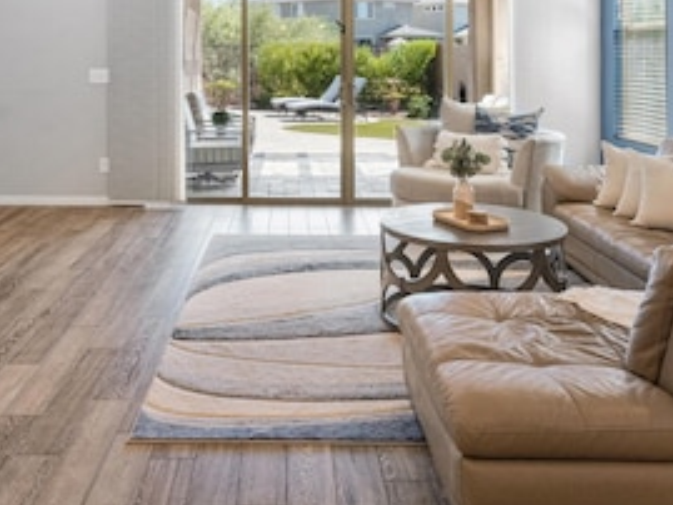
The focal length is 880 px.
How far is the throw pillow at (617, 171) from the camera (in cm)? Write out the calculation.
Edges: (620, 147), (601, 207)
Physical span: about 36.7 cm
Span in the image = sqrt((620 - 601)^2 + (207 - 147)^2) = 63 px
Depth = focal length * physical span / span in the image = 880 * 36.7 / 63 = 512.6 cm
